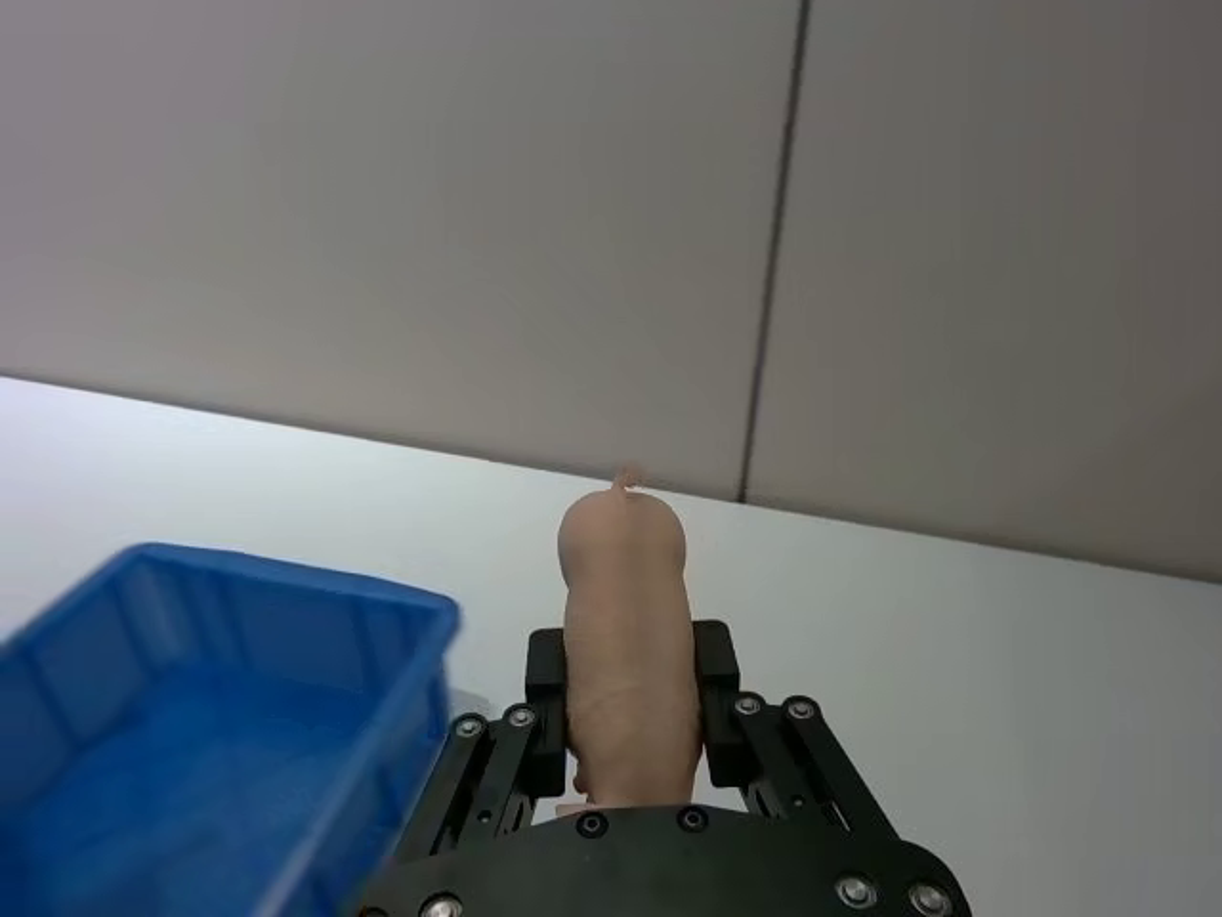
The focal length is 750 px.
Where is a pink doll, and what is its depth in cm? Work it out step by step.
Pixel: (625, 633)
Opposite edges: (566, 642), (692, 633)
Span in pixels = √((692 − 566)² + (642 − 633)²) = 126 px
Actual span ≈ 2.7 cm
Depth = focal length × actual span / span in pixels = 750 × 2.7 / 126 = 16.1 cm
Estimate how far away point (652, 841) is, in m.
0.11
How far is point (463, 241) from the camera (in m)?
0.52
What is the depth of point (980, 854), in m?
0.32
